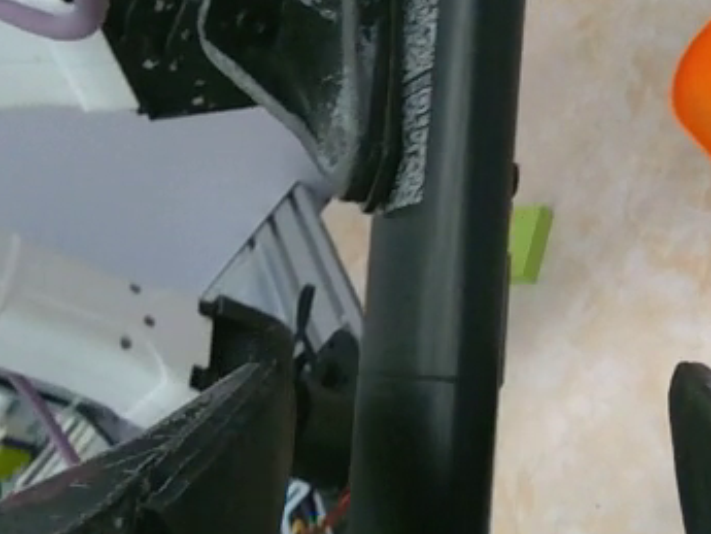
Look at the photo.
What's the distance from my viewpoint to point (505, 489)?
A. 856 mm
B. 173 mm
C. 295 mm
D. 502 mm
D

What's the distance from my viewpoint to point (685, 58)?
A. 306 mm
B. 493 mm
B

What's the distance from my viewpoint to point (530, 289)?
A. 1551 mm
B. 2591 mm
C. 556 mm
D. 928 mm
C

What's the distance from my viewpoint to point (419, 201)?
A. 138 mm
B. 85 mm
A

